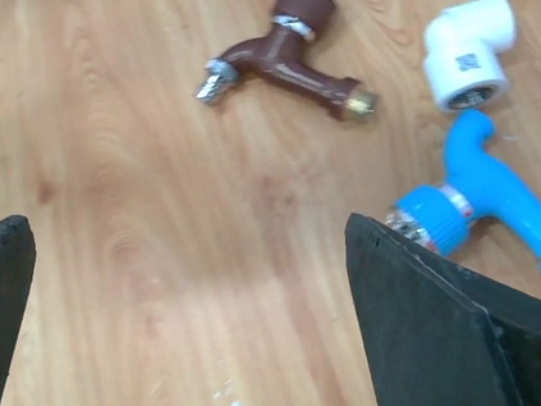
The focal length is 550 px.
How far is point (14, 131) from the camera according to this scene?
1.312ft

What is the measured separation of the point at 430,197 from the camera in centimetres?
29.9

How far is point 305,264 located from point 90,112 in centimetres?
19.3

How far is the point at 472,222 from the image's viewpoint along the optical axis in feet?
0.995

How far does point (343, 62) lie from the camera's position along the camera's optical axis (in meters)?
0.362

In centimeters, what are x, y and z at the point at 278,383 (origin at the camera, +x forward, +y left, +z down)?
(32.3, -0.3, 10.2)

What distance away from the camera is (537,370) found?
74 millimetres

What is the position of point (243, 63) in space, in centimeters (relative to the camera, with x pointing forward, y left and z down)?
(35.4, 1.8, -9.1)

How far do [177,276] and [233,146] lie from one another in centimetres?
9.2

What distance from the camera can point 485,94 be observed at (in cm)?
32.3

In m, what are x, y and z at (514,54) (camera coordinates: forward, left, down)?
(0.343, -0.143, -0.089)

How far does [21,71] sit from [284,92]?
21.7cm

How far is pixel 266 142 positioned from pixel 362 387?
0.506ft

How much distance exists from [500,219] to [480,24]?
0.351ft

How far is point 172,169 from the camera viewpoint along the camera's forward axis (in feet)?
1.204

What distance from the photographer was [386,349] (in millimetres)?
125

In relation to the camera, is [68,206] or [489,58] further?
[68,206]

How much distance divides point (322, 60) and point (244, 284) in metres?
0.154

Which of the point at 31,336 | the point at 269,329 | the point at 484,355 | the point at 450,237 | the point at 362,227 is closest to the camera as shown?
the point at 484,355

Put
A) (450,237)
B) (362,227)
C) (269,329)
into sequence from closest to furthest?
(362,227) < (450,237) < (269,329)

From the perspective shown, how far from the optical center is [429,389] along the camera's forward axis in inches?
4.14

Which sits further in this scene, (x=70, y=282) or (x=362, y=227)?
(x=70, y=282)
